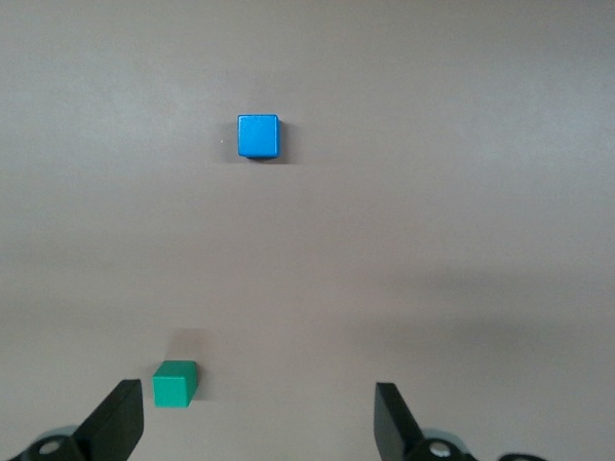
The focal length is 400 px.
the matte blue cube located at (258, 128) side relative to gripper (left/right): left
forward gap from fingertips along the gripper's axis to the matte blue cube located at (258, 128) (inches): 14
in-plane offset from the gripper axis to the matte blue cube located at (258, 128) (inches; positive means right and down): (-1, -7)
